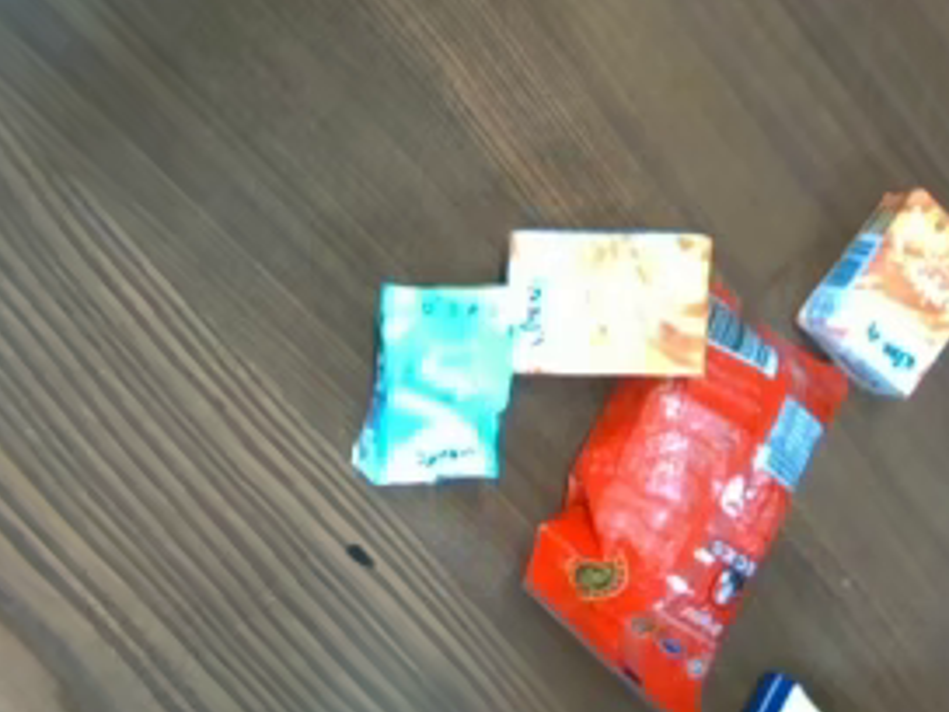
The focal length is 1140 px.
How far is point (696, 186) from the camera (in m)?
0.463
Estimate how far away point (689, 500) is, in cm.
43.2
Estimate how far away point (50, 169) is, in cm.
38.0
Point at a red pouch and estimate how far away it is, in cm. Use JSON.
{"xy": [650, 546], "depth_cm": 43.0}
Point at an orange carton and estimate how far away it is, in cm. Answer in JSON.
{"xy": [891, 301], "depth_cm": 46.6}
